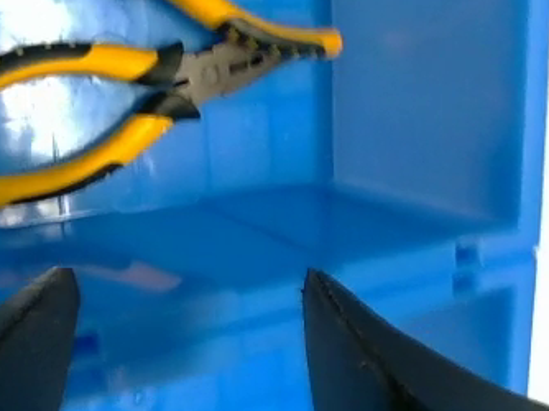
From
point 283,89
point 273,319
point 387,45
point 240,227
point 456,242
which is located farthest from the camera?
point 283,89

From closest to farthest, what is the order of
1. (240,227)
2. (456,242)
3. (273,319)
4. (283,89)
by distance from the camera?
(273,319), (456,242), (240,227), (283,89)

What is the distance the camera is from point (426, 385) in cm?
8.4

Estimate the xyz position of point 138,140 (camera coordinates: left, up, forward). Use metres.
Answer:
(0.055, 0.026, 0.255)

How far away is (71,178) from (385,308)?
127mm

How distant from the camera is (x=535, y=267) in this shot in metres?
0.25

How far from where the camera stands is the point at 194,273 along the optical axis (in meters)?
0.20

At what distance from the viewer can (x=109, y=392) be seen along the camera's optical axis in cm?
16.6

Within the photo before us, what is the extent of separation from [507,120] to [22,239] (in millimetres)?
183

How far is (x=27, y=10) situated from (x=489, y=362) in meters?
0.23

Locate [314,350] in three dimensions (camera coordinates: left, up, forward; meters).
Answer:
(-0.008, -0.029, 0.130)

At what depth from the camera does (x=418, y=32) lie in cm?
26.3

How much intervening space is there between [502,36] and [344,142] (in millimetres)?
95

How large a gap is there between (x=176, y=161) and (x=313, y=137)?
0.233 feet

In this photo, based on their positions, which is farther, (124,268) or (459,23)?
(459,23)

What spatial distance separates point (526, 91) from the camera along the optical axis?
229 millimetres

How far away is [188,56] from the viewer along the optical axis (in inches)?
10.35

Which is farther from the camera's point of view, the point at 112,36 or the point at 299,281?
the point at 112,36

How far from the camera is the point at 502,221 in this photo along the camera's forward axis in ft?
0.79

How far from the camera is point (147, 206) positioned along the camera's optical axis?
10.86 inches

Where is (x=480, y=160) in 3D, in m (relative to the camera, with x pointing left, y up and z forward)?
(-0.076, 0.017, 0.248)

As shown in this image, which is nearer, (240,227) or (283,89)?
(240,227)

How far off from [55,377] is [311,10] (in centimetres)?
22.3
